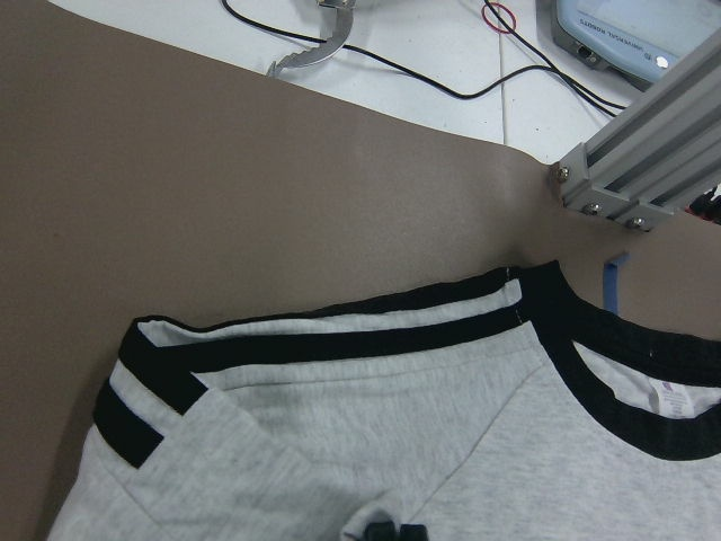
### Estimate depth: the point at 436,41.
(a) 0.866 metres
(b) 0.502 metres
(b) 0.502 metres

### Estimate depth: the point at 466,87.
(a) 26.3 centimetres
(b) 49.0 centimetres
(b) 49.0 centimetres

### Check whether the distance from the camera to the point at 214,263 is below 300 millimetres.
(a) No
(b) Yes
(b) Yes

